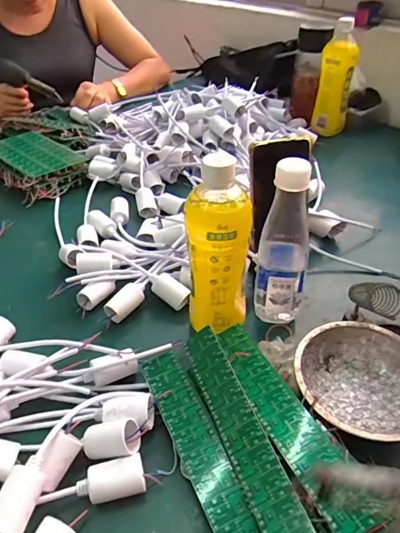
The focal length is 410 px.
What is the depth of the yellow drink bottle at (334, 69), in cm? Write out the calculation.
Edges: (347, 16), (327, 136)
Real span ≈ 25.3 cm
Span in the image = √((347 - 327)² + (136 - 16)²) = 122 px
Distance = focal length · real span / span in the image = 410 · 25.3 / 122 = 85.0 cm
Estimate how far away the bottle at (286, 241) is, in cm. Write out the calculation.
Edges: (293, 157), (275, 324)
Real span ≈ 18.1 cm
Span in the image = √((293 - 275)² + (324 - 157)²) = 168 px
Distance = focal length · real span / span in the image = 410 · 18.1 / 168 = 44.2 cm
